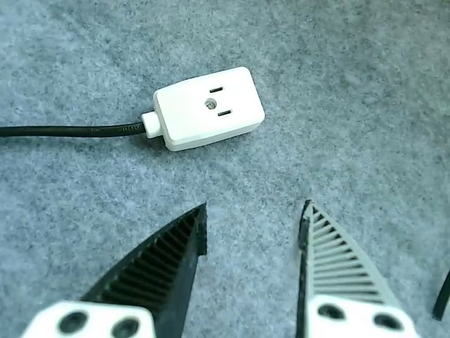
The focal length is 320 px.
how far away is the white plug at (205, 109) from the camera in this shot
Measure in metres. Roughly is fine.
0.15 metres
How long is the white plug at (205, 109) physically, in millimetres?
57 millimetres
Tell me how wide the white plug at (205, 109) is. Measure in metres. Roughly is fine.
0.03 metres
